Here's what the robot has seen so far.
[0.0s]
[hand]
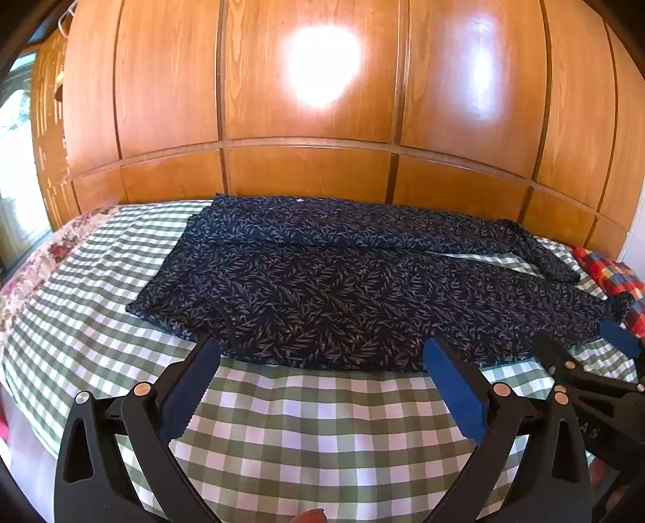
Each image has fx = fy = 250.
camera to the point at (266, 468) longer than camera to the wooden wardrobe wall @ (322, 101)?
no
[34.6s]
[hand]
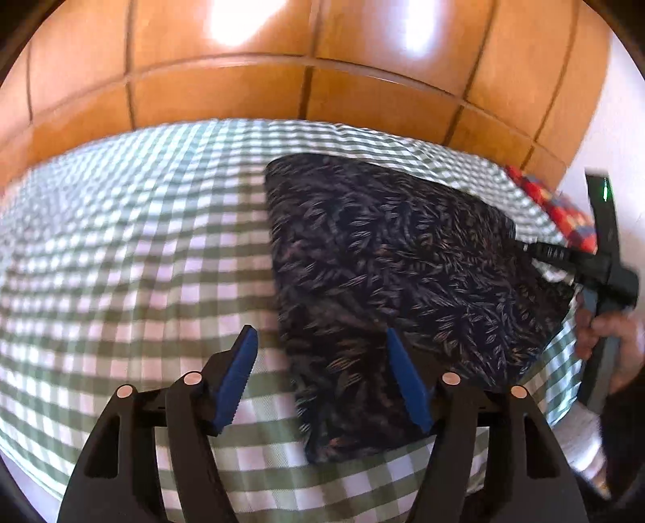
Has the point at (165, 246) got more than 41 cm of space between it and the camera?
no
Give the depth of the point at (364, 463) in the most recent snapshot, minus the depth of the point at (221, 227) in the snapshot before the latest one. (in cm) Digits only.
-21.3
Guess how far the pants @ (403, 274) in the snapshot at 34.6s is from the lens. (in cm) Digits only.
14.6
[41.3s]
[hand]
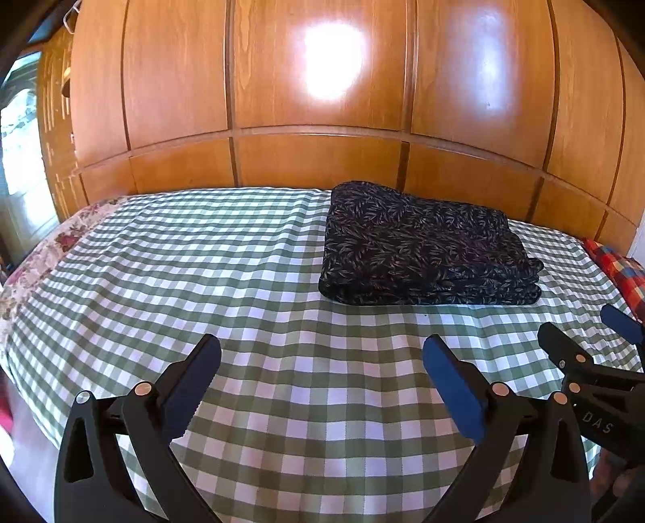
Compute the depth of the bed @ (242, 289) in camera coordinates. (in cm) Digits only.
27.0
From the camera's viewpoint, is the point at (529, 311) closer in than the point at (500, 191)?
yes
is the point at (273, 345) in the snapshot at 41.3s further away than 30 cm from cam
no
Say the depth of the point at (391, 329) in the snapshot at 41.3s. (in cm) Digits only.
22.4
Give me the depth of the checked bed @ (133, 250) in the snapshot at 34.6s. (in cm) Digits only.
17.5
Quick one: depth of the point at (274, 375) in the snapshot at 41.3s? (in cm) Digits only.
18.5
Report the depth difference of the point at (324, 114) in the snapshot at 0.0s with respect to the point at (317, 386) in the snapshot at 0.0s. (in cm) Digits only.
23.6
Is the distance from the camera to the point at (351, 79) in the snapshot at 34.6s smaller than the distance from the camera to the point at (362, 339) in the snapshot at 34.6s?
no
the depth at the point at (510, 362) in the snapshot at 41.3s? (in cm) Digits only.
18.1
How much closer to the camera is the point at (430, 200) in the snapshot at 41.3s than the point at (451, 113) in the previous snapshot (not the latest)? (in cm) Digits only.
9.7
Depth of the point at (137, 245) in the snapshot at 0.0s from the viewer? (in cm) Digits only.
36.9
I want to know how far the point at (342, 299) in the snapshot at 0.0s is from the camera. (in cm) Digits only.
26.3
